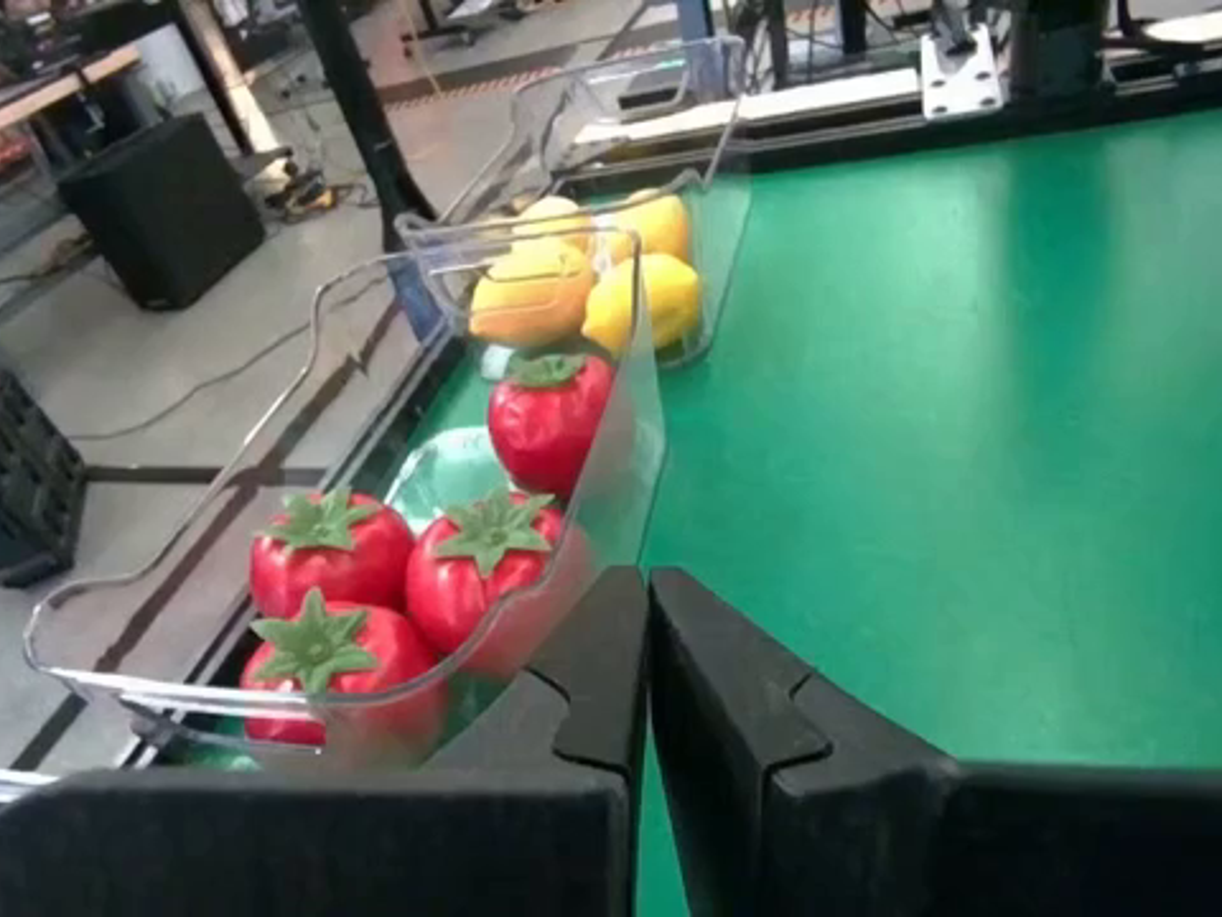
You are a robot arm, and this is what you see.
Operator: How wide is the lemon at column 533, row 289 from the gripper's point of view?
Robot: About 6.1cm.
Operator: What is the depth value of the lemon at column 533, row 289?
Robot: About 46.2cm.
